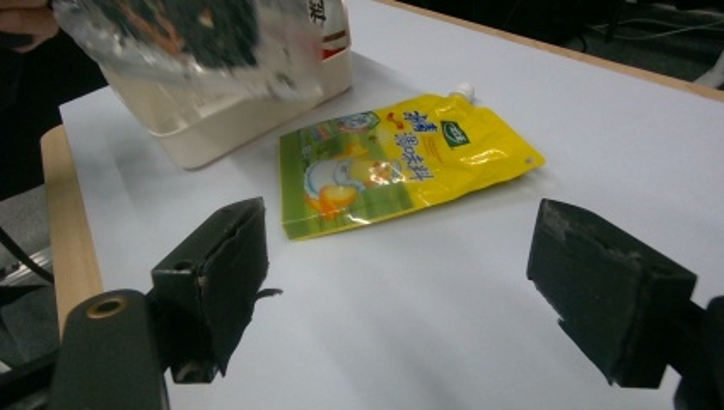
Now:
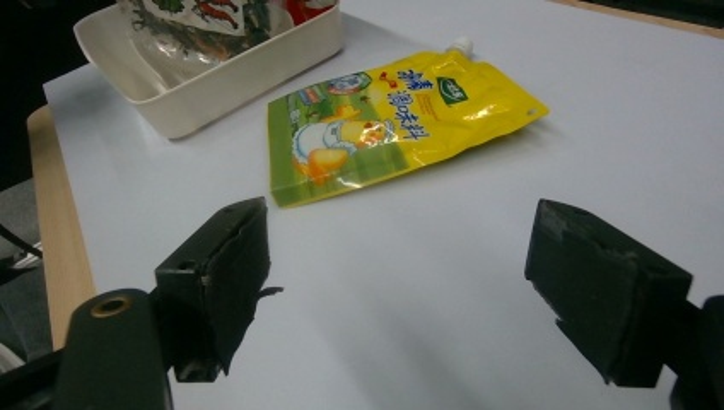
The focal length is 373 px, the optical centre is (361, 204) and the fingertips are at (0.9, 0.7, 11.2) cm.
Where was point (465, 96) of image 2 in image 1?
[467, 140]
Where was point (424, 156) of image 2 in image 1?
[429, 196]
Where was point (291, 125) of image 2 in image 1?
[302, 161]
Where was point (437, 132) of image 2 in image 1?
[441, 174]
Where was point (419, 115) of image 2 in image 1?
[424, 156]
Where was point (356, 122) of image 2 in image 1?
[364, 160]
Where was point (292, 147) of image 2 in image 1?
[304, 183]
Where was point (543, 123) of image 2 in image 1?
[541, 171]
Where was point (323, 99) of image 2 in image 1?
[333, 137]
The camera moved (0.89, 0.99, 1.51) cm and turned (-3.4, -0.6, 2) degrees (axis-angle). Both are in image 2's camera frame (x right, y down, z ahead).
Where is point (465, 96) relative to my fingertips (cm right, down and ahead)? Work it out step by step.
Match in image 1: (467, 140)
Lens distortion: small
Corrected for the turn = (467, 140) rotated by (3.4, 0.6, -2) degrees = (470, 113)
Shift in y = 113 - 96 = 17 px
Pixels from centre = 113 - 204 = -91 px
Depth = (focal length * move down - pixels from centre * move ahead) / shift = (373 * 0.99 - (-91) * 1.51) / 17 = (369.27 - (-137.41)) / 17 = 506.68 / 17 = 29.8 cm
Right of the camera = (x - centre x) * depth / focal length = (465 - 361) * 29.8 / 373 = 8.3 cm
Down from the camera = (y - centre y) * depth / focal length = (96 - 204) * 29.8 / 373 = -8.6 cm
Offset = (right, down, depth) - fingertips = (8.3, -8.6, 29.8) - (0.9, 0.7, 11.2) = (7.4, -9.3, 18.6) cm
Between the fingers? no
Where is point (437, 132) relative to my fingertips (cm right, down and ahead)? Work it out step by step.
Match in image 1: (441, 174)
Lens distortion: small
Corrected for the turn = (441, 174) rotated by (3.4, 0.6, -2) degrees = (444, 149)
Shift in y = 149 - 132 = 17 px
Pixels from centre = 149 - 204 = -55 px
Depth = (focal length * move down - pixels from centre * move ahead) / shift = (373 * 0.99 - (-55) * 1.51) / 17 = (369.27 - (-83.05)) / 17 = 452.32 / 17 = 26.6 cm
Right of the camera = (x - centre x) * depth / focal length = (437 - 361) * 26.6 / 373 = 5.4 cm
Down from the camera = (y - centre y) * depth / focal length = (132 - 204) * 26.6 / 373 = -5.1 cm
Offset = (right, down, depth) - fingertips = (5.4, -5.1, 26.6) - (0.9, 0.7, 11.2) = (4.5, -5.8, 15.4) cm
Between the fingers? no
